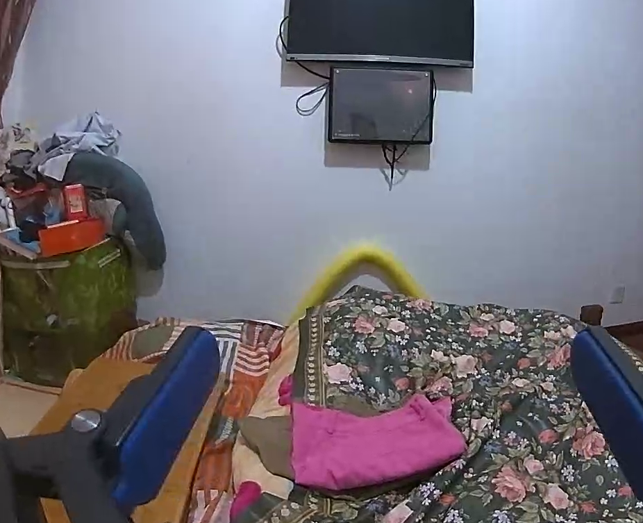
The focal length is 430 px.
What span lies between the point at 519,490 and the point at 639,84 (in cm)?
197.2

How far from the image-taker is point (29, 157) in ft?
4.948

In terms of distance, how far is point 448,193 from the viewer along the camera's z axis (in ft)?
5.474

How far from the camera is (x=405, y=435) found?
61.1cm

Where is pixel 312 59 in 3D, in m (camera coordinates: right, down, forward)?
(-0.054, -0.752, 1.481)

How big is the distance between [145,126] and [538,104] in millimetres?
1679

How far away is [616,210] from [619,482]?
5.488 feet

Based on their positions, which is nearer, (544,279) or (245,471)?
(245,471)

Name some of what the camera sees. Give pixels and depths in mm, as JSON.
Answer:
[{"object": "green bin", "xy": [67, 297], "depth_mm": 1343}, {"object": "TV", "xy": [382, 12], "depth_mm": 1412}]

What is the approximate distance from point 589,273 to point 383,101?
1273mm

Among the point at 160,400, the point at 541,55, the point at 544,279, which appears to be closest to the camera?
the point at 160,400

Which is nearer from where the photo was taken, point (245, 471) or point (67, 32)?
point (245, 471)

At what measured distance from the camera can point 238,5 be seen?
1.498 metres

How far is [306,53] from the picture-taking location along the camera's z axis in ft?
4.822

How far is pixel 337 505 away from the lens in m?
0.550

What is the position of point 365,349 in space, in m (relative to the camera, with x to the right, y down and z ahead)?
(0.089, 0.186, 0.885)

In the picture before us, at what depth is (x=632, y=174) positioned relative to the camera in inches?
63.19

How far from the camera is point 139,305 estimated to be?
6.098 feet
